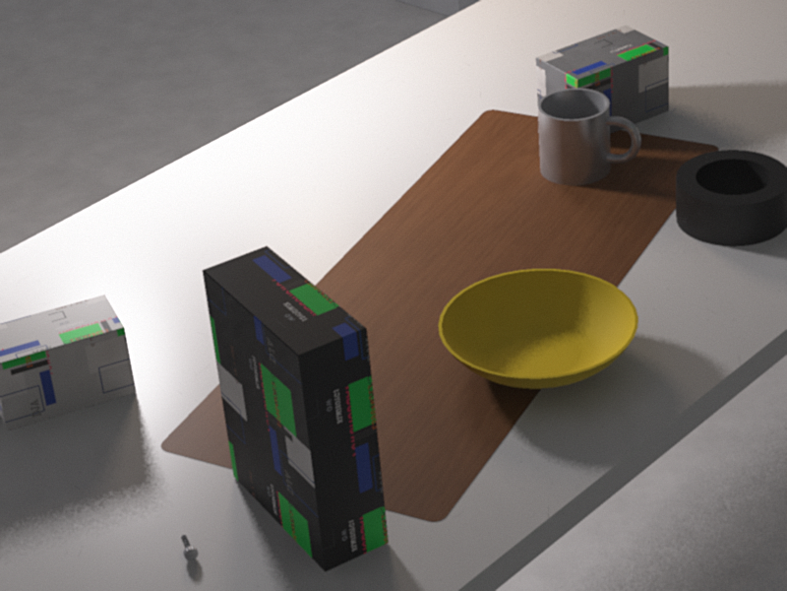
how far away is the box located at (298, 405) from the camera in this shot 148 centimetres
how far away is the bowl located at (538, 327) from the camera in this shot 183 centimetres
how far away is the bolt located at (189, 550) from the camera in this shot 158 centimetres
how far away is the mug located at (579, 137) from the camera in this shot 203 centimetres
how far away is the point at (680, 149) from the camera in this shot 211 centimetres
